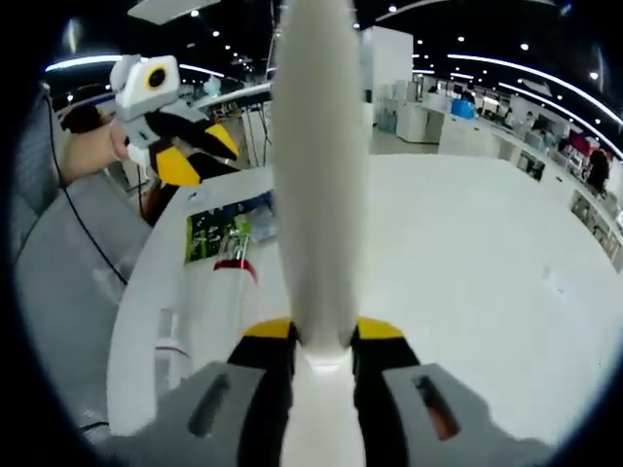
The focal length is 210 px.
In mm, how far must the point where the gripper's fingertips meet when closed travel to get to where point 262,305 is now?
81

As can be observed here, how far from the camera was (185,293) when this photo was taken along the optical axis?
0.176 meters

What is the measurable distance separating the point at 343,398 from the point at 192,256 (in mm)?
226

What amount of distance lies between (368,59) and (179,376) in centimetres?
499.5

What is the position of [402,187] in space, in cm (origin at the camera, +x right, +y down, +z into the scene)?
(14.4, -7.5, 34.1)

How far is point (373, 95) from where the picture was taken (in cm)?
357.1

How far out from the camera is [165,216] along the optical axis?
0.974 feet

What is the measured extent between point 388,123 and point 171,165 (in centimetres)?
432.4

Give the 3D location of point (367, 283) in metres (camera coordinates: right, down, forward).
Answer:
(0.044, 0.053, 0.190)

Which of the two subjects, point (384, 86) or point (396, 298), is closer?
point (396, 298)

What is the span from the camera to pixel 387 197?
0.312m

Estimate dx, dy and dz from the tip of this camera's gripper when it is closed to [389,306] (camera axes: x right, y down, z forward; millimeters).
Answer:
(50, 15, 40)

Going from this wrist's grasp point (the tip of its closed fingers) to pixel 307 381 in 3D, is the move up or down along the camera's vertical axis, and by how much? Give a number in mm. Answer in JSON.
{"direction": "down", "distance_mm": 57}

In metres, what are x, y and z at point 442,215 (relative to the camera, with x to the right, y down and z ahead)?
(0.183, -0.020, 0.273)

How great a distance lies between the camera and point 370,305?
0.170 meters

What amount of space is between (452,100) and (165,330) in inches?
134.67

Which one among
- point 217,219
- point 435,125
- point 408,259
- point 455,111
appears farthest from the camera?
point 435,125

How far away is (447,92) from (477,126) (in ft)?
10.908

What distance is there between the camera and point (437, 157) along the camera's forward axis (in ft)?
1.621

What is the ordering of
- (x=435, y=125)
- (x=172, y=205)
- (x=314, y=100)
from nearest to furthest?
(x=314, y=100) → (x=172, y=205) → (x=435, y=125)

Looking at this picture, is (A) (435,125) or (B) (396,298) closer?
(B) (396,298)

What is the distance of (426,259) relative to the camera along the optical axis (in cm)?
20.9

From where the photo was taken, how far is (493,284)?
6.62 inches

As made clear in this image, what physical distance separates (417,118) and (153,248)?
379.2cm

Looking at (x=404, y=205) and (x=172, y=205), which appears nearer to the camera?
(x=404, y=205)

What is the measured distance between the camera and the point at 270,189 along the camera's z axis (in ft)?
1.134

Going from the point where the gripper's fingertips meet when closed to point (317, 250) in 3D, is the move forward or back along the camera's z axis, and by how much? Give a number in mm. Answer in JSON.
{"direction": "back", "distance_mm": 68}
